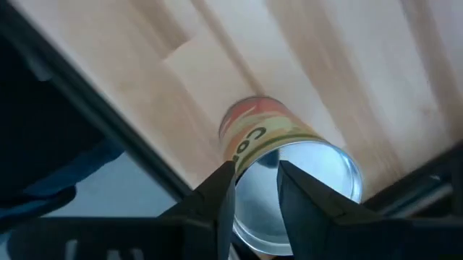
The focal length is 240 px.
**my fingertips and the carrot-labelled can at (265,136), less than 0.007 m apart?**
no

